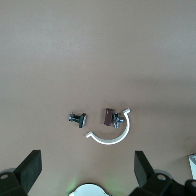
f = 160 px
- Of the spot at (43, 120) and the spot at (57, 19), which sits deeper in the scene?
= spot at (43, 120)
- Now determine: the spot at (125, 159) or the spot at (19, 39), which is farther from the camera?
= spot at (125, 159)
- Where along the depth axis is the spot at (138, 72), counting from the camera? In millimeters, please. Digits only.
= 571
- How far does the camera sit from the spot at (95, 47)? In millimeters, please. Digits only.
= 557
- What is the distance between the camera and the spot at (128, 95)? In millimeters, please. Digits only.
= 594
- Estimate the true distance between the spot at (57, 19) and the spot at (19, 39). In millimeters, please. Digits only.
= 155
